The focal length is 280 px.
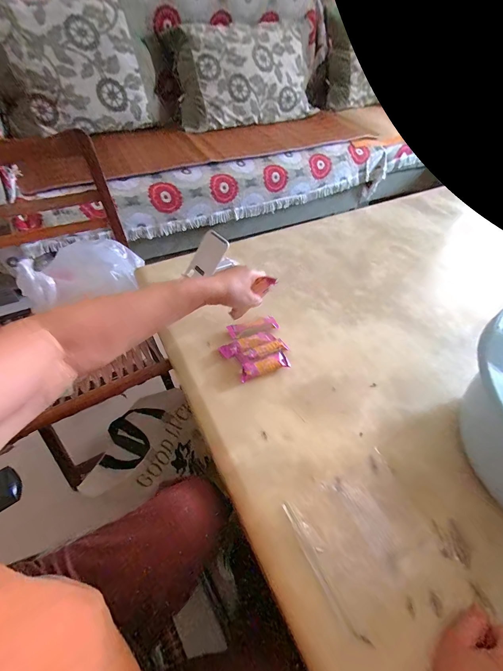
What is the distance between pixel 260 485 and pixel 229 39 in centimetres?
171.6

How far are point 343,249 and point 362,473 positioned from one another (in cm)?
50.4

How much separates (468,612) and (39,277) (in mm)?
862

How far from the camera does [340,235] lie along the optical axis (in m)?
0.712

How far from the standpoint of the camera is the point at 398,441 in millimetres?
422

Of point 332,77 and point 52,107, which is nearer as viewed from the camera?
point 52,107

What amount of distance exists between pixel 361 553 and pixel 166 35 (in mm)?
1735

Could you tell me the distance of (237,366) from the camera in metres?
0.480

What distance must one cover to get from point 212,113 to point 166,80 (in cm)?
21.7

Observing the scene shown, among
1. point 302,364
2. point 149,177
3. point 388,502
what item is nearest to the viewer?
point 388,502

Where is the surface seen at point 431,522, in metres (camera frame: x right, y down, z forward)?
(0.230, 0.239, 0.360)

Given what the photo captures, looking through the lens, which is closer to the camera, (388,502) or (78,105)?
(388,502)

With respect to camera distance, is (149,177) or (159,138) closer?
(149,177)

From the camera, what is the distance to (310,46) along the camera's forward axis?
138.0 centimetres

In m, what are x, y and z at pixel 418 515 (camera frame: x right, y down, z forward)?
(0.217, 0.234, 0.365)

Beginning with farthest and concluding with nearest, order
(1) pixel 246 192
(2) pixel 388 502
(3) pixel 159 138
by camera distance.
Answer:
(3) pixel 159 138
(1) pixel 246 192
(2) pixel 388 502

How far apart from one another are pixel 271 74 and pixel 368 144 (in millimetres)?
547

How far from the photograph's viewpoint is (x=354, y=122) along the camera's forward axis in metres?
1.583

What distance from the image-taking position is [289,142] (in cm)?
156.2

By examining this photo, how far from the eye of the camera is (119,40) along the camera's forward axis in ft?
3.532

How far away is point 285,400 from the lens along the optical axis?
1.494 ft

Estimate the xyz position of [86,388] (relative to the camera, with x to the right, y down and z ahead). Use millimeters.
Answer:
(-354, 114, 603)

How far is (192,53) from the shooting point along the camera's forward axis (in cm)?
118.0
